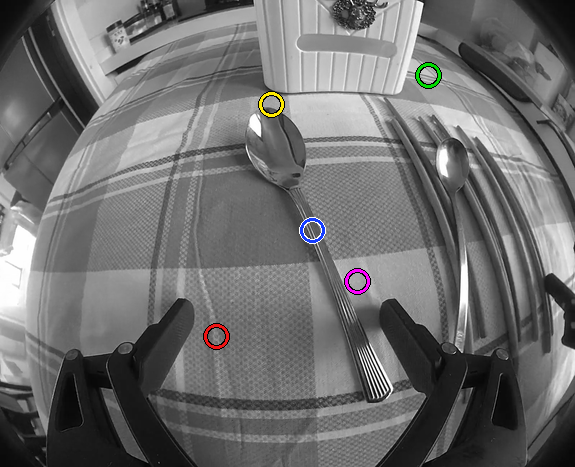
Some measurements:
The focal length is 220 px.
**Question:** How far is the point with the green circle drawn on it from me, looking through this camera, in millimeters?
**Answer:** 226 mm

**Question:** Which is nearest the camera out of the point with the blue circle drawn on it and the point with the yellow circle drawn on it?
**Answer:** the point with the blue circle drawn on it

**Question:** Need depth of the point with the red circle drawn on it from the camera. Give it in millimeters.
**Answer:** 108 mm

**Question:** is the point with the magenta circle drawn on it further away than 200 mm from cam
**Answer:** no

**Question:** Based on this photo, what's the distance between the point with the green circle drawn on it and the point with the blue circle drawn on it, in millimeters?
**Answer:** 347 mm

